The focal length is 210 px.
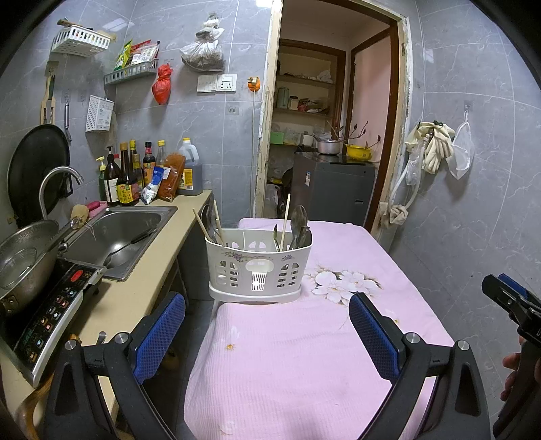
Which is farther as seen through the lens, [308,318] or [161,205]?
[161,205]

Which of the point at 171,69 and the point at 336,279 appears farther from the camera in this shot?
the point at 171,69

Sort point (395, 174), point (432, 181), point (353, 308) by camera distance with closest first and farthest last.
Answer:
point (353, 308) → point (432, 181) → point (395, 174)

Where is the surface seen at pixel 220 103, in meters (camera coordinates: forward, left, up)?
(0.754, 0.202, 0.575)

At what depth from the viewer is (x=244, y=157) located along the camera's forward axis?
89.2 centimetres

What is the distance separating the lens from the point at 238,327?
33.7cm

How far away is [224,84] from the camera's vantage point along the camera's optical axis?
0.706 m

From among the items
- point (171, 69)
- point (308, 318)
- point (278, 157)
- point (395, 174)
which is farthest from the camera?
point (278, 157)

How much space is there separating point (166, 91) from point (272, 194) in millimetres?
1335

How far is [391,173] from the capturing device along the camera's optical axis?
96.5cm

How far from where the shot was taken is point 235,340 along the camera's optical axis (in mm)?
312

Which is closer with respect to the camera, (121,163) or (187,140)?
(121,163)

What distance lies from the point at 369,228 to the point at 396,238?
19.1cm

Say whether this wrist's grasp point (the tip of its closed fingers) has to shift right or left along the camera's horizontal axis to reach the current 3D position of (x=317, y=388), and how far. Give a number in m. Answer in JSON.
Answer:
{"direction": "right", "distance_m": 0.073}

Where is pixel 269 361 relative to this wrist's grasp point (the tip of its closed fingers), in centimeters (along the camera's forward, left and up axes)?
(15.0, -0.4, -15.9)

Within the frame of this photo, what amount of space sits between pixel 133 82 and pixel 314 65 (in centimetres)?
190.2

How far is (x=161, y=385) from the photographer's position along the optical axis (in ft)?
2.394

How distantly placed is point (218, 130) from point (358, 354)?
0.929m

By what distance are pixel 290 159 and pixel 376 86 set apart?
117.0 centimetres

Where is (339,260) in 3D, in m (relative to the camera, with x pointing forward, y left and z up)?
(0.545, -0.197, -0.066)

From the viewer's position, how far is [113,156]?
0.658m

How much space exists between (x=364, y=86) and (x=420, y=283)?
1653 mm

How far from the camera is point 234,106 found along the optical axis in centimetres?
77.0

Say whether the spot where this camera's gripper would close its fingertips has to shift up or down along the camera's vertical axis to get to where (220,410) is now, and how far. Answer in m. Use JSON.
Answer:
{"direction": "down", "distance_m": 0.198}

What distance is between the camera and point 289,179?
1.878m

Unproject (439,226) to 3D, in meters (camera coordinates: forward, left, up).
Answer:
(0.744, -0.820, 0.045)

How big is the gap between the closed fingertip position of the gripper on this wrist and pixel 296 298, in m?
0.301
